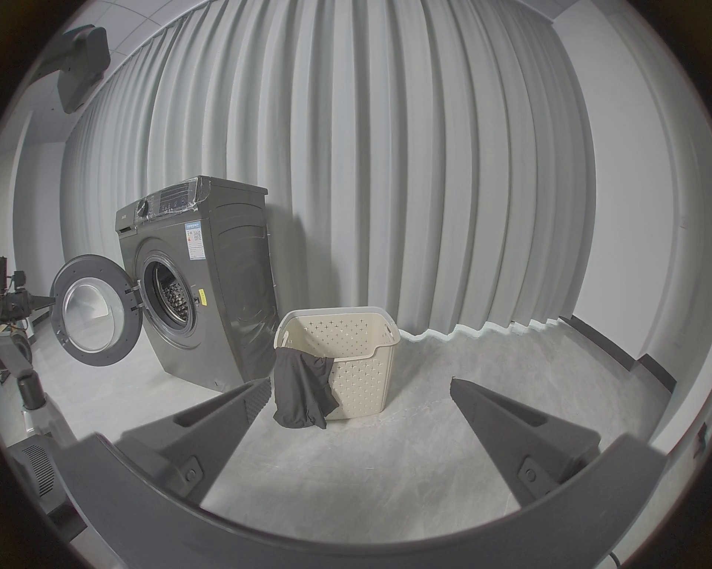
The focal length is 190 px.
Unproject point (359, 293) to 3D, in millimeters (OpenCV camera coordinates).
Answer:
(13, 53, 1059)

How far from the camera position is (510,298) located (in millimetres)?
1040

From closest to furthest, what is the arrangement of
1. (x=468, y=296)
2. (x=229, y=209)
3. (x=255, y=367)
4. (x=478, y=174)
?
(x=229, y=209)
(x=255, y=367)
(x=478, y=174)
(x=468, y=296)

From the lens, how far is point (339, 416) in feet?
2.00

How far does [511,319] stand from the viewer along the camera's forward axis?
1085mm

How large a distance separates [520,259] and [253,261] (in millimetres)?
1419

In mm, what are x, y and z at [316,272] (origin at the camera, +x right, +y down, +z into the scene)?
(-219, -62, 1025)

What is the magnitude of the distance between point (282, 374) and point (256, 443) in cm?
33.2

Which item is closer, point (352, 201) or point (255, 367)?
point (255, 367)

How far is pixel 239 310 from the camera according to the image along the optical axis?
2.026 feet

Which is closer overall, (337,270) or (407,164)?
(407,164)

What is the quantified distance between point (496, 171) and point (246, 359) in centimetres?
147.4

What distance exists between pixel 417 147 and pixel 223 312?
1.09m

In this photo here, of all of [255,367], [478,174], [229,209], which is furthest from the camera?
[478,174]

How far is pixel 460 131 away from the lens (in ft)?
2.44

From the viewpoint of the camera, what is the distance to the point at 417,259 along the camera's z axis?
39.17 inches

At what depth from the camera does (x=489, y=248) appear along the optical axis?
0.95 metres

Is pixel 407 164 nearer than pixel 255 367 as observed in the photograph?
No

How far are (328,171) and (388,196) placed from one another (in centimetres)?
34.1

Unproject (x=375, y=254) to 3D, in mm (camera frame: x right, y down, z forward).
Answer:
(97, -156, 1015)

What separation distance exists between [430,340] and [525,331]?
0.76 metres

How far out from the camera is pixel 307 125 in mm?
754

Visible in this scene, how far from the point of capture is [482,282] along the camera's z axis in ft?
3.39
